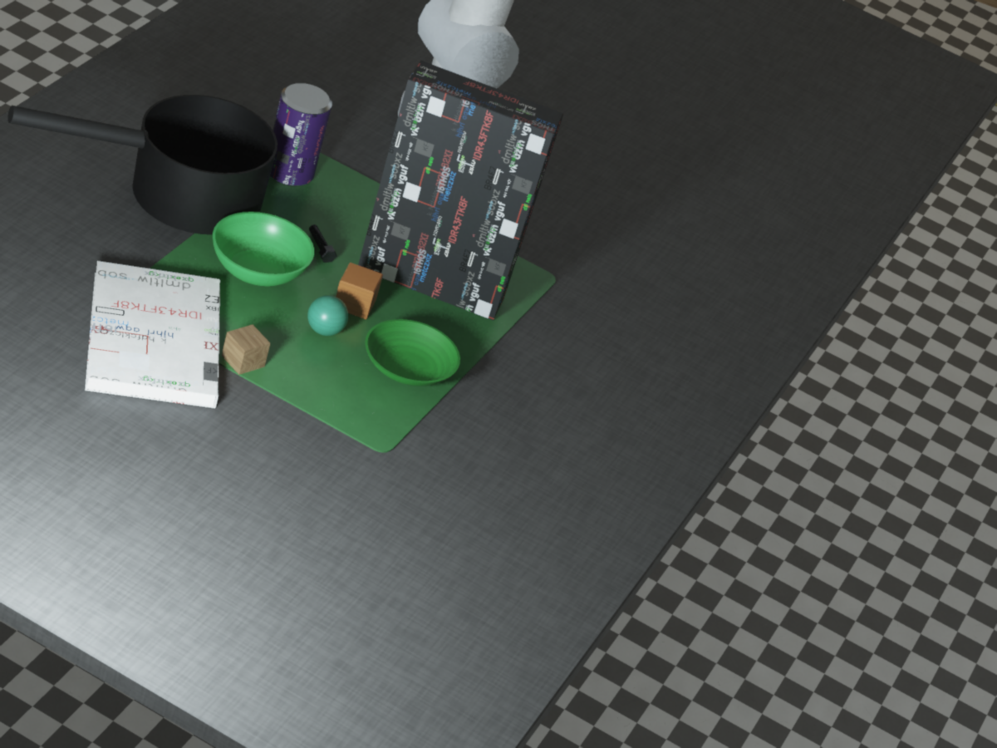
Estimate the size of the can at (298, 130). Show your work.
Physical span ~ 13.4 cm
Opposite edges: (285, 185), (310, 85)
Span in pixels = sqrt((310 - 285)**2 + (185 - 85)**2) = 103 px
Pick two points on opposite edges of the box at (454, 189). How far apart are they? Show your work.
Physical span ~ 18.7 cm
Opposite edges: (385, 167), (531, 214)
Span in pixels = sqrt((531 - 385)**2 + (214 - 167)**2) = 153 px
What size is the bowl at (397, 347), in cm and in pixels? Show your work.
Physical span ~ 11.5 cm
Opposite edges: (365, 337), (457, 368)
Span in pixels = sqrt((457 - 365)**2 + (368 - 337)**2) = 97 px
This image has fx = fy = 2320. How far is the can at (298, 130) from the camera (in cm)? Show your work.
Distance = focal length * physical span / span in pixels = 2320 * 13.4 / 103 = 301.8 cm
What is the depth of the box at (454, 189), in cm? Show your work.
Distance = focal length * physical span / span in pixels = 2320 * 18.7 / 153 = 283.6 cm
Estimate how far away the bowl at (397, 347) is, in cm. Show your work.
Distance = focal length * physical span / span in pixels = 2320 * 11.5 / 97 = 275.1 cm
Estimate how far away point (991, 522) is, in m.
4.374
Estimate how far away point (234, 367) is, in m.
2.703
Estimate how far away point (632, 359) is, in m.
2.918
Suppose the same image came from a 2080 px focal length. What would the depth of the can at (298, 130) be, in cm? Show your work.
Distance = focal length * physical span / span in pixels = 2080 * 13.4 / 103 = 270.6 cm
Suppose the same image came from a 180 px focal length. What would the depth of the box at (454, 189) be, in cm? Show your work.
Distance = focal length * physical span / span in pixels = 180 * 18.7 / 153 = 22.0 cm
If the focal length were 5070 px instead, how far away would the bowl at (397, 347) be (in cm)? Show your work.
Distance = focal length * physical span / span in pixels = 5070 * 11.5 / 97 = 601.1 cm
